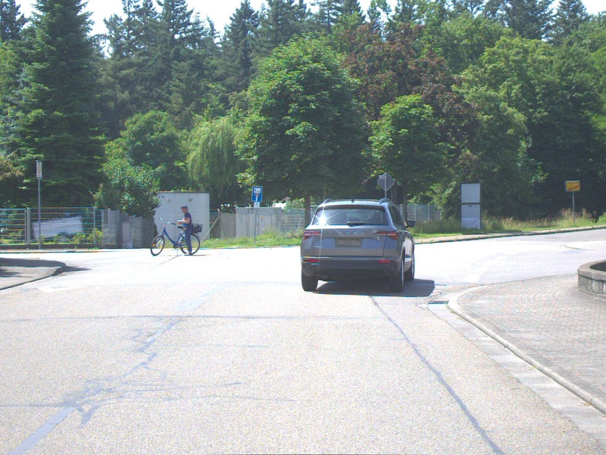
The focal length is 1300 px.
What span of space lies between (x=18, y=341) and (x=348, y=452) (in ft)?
24.7

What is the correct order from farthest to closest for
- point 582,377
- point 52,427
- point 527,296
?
point 527,296 > point 582,377 > point 52,427

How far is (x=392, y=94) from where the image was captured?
7034 cm

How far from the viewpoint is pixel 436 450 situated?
8.15 meters

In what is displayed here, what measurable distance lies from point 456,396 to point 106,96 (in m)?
49.2

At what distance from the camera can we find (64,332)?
51.7 ft

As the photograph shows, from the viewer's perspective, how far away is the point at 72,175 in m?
55.7

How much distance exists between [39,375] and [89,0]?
4721 centimetres

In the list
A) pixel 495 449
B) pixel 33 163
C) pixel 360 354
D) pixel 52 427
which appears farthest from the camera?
pixel 33 163

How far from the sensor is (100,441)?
331 inches

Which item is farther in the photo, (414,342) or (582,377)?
(414,342)

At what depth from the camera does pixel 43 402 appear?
10051 mm

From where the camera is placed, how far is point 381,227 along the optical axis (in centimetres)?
2163

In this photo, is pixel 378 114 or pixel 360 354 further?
pixel 378 114

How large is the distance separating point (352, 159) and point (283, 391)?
50.4 m

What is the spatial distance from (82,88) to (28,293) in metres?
34.6

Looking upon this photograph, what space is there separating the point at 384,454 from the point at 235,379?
3.58 m

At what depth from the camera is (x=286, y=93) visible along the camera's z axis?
60849 millimetres

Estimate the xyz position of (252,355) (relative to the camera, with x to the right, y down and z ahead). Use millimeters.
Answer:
(-518, 1291, 13180)

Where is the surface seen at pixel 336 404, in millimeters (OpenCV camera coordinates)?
(258, 1358, 10073)

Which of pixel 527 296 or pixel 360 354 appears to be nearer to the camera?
pixel 360 354

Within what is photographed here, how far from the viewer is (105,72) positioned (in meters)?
58.1

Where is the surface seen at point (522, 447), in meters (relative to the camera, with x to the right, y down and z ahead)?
(1.39, 1.39, 8.21)
